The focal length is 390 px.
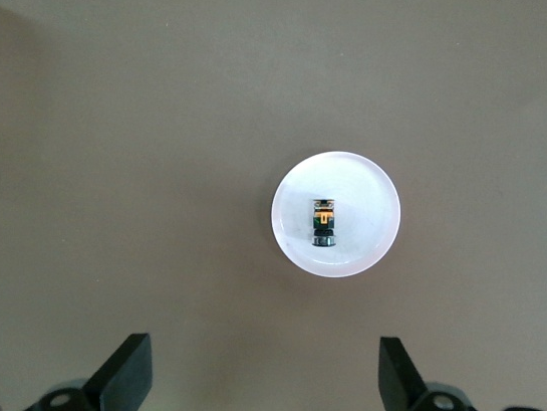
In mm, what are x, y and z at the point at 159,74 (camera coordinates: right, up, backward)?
(-158, 181, -545)

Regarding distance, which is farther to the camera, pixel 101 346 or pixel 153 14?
pixel 101 346

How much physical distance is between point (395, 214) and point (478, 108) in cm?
18.9

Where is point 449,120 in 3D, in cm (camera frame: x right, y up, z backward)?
(24.9, 12.1, -53.6)

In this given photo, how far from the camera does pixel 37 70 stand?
55.2 cm

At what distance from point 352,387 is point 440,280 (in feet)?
0.735

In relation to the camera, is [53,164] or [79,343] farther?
[79,343]

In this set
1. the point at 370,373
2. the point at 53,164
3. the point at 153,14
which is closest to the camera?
the point at 153,14

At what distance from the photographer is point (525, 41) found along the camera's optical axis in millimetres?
510

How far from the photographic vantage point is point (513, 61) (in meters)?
0.516

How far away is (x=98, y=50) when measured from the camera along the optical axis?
1.779 ft

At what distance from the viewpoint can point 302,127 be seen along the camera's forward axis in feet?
1.801

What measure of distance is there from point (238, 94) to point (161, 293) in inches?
12.68

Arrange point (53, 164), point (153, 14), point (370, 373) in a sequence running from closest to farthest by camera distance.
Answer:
1. point (153, 14)
2. point (53, 164)
3. point (370, 373)

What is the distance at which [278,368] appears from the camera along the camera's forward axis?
0.623 m

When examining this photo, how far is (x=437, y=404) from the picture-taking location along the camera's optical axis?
102 millimetres

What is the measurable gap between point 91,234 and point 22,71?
245 millimetres

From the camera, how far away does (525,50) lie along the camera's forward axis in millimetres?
512

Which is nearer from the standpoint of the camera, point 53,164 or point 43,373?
point 53,164

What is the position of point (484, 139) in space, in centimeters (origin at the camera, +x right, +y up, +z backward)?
(30.2, 9.5, -53.8)

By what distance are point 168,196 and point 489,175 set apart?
471mm

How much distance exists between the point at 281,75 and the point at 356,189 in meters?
0.192

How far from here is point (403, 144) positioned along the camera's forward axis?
1.792ft
